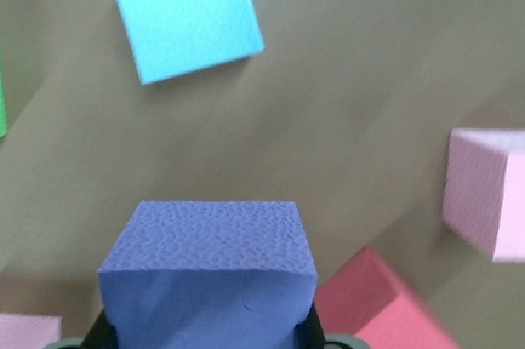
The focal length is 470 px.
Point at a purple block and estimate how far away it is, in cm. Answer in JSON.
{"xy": [207, 282], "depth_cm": 12.8}
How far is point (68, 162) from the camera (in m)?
0.287
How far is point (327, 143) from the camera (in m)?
0.295
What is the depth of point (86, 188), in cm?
29.2
